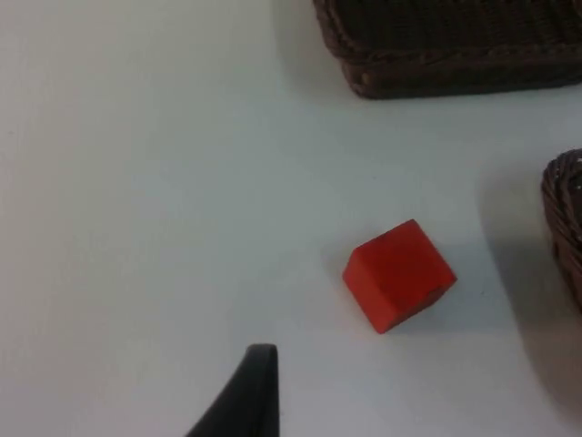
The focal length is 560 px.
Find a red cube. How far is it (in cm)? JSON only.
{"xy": [396, 273], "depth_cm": 34.8}
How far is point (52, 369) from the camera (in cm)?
35.3
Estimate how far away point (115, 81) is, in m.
0.460
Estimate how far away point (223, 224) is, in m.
0.409
